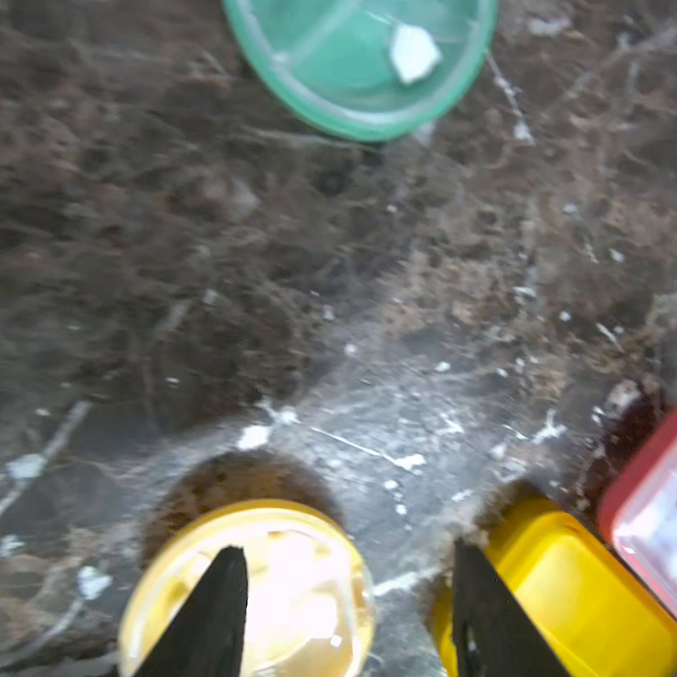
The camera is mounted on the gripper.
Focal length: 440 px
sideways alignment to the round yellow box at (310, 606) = 1.2 cm left
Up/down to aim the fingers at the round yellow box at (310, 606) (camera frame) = down
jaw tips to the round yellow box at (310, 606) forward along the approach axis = 2.7 cm
